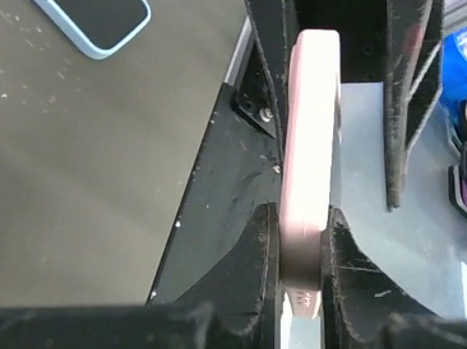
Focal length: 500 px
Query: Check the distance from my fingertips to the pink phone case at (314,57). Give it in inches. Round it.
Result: 2
